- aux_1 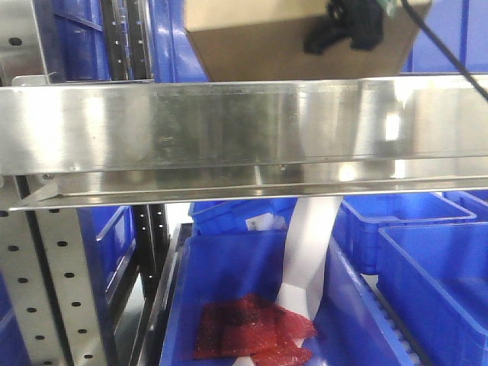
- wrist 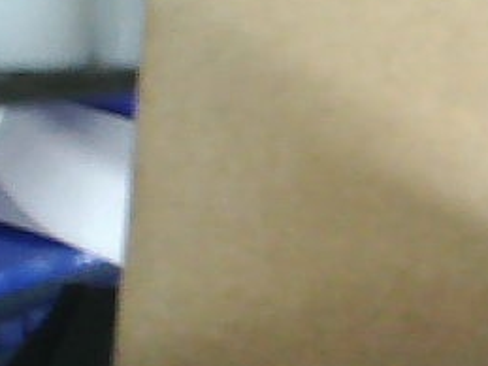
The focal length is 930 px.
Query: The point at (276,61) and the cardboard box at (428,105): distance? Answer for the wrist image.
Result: The cardboard box at (428,105) lies at a distance from the point at (276,61) of about 1.4 centimeters.
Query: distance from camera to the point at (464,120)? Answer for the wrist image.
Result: The estimated depth of the point at (464,120) from the camera is 7.6 centimeters.
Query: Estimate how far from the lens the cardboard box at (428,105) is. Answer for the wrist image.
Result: The cardboard box at (428,105) has a depth from the camera of 7.7 centimeters.
